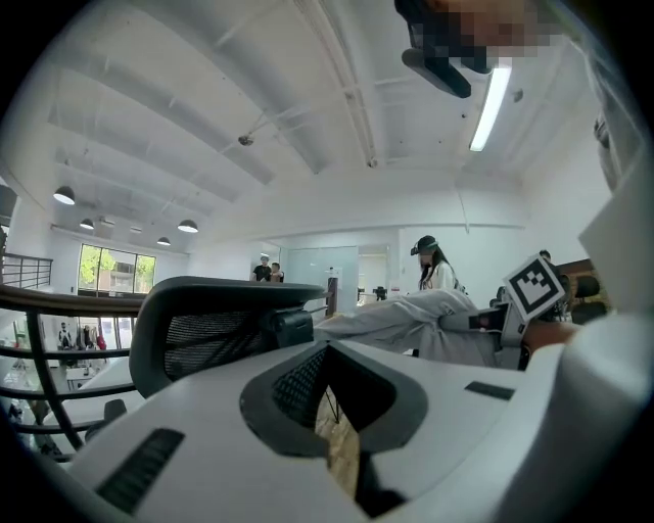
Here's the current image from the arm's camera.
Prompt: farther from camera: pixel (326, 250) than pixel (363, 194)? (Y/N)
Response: Y

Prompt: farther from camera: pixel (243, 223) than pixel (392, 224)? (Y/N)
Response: Y

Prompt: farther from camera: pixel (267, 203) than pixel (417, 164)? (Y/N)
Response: Y

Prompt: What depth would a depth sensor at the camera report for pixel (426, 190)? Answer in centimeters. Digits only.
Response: 242

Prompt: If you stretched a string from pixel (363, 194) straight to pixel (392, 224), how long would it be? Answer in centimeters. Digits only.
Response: 86

